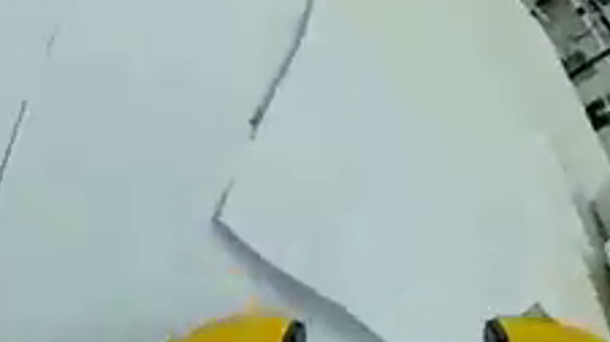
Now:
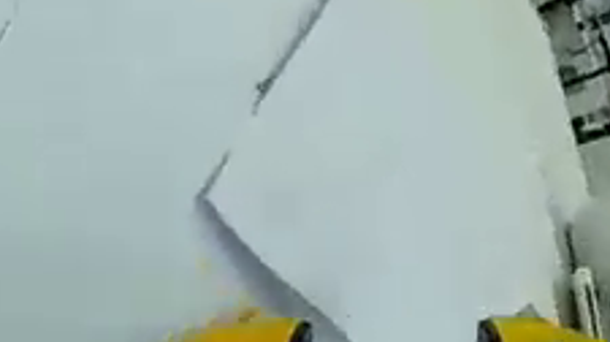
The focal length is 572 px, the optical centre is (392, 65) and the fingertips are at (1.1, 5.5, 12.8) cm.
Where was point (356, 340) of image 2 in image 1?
[379, 331]
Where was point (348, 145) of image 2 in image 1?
[348, 164]
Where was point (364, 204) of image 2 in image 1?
[372, 214]
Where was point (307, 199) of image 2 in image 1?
[317, 214]
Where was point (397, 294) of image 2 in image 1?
[416, 289]
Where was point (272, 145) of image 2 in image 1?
[275, 168]
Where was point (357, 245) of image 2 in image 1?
[370, 250]
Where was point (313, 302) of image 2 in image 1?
[332, 300]
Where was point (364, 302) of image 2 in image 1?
[384, 298]
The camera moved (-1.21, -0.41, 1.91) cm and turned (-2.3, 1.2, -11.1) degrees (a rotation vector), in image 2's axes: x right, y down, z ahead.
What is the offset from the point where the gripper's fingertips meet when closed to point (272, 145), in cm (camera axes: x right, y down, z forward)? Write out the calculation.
In image 1: (275, 168)
Lens distortion: small
With the camera's turn undone = (275, 168) rotated by (2.3, -1.2, 11.1) degrees = (248, 120)
Parallax in y = 120 - 145 = -25 px
Pixels from centre = 120 - 65 = 55 px
Depth = (focal length × move down - pixels from centre × move ahead) / parallax = (572 × (-0.41) - 55 × 1.91) / (-25) = (-234.52 - 105.05) / (-25) = -339.57 / (-25) = 13.6 cm
Right of the camera = (x - centre x) × depth / focal length = (272 - 392) × 13.6 / 572 = -2.9 cm
Down from the camera = (y - centre y) × depth / focal length = (145 - 65) × 13.6 / 572 = 1.9 cm
From the fingertips = (right, down, depth) - fingertips = (-2.9, 1.9, 13.6) - (1.1, 5.5, 12.8) = (-4.0, -3.6, 0.8) cm
If I closed now, would that point be between the fingertips? no
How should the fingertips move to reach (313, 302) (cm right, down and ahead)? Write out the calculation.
In image 1: (332, 300)
Lens distortion: significant, but it mostly cancels in the depth
With the camera's turn undone = (332, 300) rotated by (2.3, -1.2, 11.1) degrees = (279, 258)
Parallax in y = 258 - 302 = -44 px
Pixels from centre = 258 - 65 = 193 px
Depth = (focal length × move down - pixels from centre × move ahead) / parallax = (572 × (-0.41) - 193 × 1.91) / (-44) = (-234.52 - 368.63) / (-44) = -603.15 / (-44) = 13.7 cm
Right of the camera ≈ -2.0 cm
Down from the camera ≈ 6.1 cm
From the fingertips = (right, down, depth) - fingertips = (-2.0, 6.1, 13.7) - (1.1, 5.5, 12.8) = (-3.1, 0.6, 0.9) cm
If I closed now, would that point be between the fingertips? maybe
